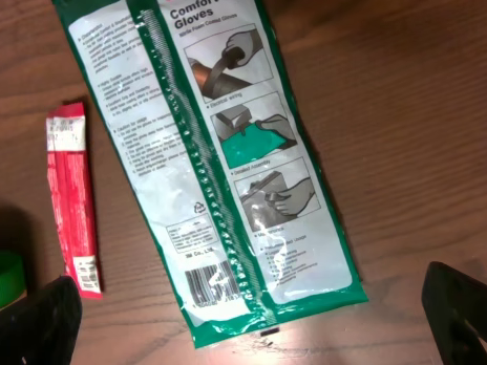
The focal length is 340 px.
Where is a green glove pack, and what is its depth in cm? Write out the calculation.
Location: (174, 46)
Opposite edges: (127, 174), (296, 111)
Size in the image = √((296 − 127)² + (174 − 111)²) = 180 px
True size ≈ 12.9 cm
Distance = focal length × true size / size in the image = 340 × 12.9 / 180 = 24.4 cm
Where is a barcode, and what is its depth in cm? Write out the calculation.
Location: (211, 281)
Opposite edges: (189, 291), (234, 279)
Size in the image = √((234 − 189)² + (291 − 279)²) = 47 px
True size ≈ 3.6 cm
Distance = focal length × true size / size in the image = 340 × 3.6 / 47 = 26.0 cm
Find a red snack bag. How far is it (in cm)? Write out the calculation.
Location: (67, 123)
Opposite edges: (63, 106), (80, 293)
Size in the image = √((80 − 63)² + (293 − 106)²) = 188 px
True size ≈ 14.7 cm
Distance = focal length × true size / size in the image = 340 × 14.7 / 188 = 26.6 cm
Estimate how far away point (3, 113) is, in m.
0.26
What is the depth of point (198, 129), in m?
0.23
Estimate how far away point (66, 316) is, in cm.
9.0
